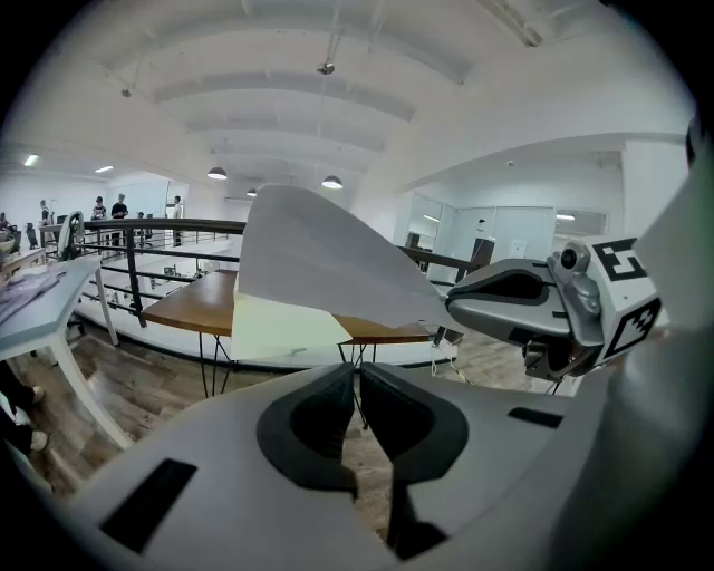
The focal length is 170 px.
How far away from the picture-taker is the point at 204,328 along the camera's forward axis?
1.231 feet

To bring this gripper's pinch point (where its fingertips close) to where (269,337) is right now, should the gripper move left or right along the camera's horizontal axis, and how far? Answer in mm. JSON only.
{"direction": "left", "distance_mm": 234}

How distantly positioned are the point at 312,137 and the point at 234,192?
350.1 cm

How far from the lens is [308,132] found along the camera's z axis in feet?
9.921

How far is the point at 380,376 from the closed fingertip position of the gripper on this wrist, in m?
0.028

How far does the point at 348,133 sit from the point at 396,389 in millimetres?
4514

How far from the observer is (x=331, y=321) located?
54.2 cm

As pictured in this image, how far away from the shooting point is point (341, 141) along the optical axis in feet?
10.789

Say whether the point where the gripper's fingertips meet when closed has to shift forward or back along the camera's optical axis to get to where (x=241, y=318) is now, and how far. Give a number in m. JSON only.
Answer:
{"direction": "forward", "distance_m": 0.336}

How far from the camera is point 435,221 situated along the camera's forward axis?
386.7 centimetres

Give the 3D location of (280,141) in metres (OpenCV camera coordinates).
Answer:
(-1.924, -3.635, 3.305)

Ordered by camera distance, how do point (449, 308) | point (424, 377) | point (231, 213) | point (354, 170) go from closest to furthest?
point (424, 377) → point (449, 308) → point (354, 170) → point (231, 213)

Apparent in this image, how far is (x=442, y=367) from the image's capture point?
4.970 feet

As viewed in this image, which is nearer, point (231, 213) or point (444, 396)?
point (444, 396)

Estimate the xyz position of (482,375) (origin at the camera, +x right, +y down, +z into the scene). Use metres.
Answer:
(1.360, 0.990, 1.439)

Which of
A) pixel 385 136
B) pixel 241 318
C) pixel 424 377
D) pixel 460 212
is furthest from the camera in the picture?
pixel 460 212

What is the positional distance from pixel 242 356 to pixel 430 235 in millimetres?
4450

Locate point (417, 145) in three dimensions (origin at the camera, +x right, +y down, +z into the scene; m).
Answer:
(1.104, -2.497, 2.434)

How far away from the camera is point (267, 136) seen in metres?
3.098

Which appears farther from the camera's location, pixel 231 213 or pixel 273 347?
pixel 231 213

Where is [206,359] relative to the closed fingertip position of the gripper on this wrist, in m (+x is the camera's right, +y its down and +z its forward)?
(-1.154, 0.530, 0.866)

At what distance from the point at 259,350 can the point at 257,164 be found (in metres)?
6.189

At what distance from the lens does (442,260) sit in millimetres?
1231

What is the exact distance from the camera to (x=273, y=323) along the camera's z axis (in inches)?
18.25

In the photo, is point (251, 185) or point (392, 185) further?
point (251, 185)

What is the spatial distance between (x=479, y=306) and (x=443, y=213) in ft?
15.196

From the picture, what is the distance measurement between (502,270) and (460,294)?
0.190 feet
